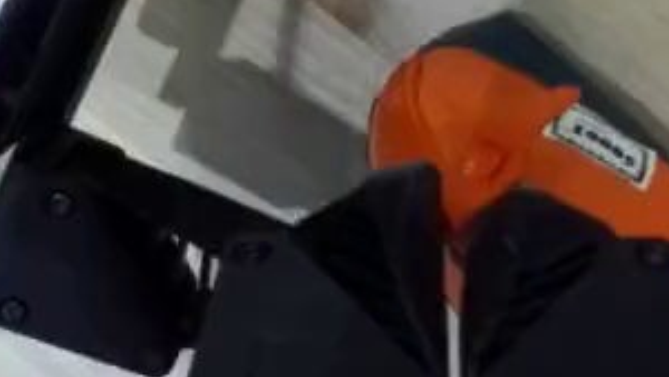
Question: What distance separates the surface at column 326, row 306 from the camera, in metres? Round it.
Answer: 0.16 metres

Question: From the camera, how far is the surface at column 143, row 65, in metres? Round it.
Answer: 0.32 metres

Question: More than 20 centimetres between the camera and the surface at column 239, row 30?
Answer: yes

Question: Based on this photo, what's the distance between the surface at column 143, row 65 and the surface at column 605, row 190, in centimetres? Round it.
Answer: 19 centimetres

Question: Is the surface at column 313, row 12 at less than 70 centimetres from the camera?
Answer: yes

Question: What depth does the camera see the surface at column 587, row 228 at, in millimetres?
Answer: 176 millimetres

